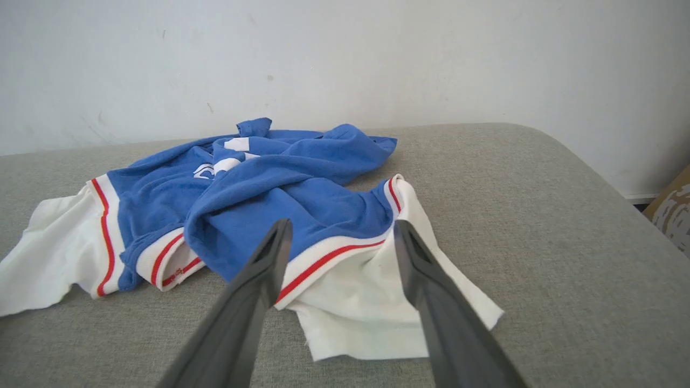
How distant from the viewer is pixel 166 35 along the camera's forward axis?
0.412m

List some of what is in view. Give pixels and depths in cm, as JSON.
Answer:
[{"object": "shirt", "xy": [301, 210], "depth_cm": 20.1}, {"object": "white wall", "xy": [378, 53], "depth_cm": 43.2}]

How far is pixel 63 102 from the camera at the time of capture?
0.484 meters

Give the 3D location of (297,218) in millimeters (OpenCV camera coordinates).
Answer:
(-35, 3, 199)

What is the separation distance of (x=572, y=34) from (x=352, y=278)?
1.771ft

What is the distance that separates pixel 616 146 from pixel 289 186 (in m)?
0.706

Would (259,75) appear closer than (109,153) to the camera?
No

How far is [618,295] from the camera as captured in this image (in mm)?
190

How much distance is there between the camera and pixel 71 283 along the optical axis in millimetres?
204

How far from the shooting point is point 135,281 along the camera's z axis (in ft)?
0.647

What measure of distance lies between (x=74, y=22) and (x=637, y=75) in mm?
955

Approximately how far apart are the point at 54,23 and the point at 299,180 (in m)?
0.528

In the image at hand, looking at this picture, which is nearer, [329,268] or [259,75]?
[329,268]

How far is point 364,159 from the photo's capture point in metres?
0.277

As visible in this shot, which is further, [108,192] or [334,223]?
[108,192]

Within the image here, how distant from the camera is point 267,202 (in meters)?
0.216

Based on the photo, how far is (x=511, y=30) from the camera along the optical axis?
0.407 meters

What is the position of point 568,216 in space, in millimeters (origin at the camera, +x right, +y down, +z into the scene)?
(215, 2, 250)
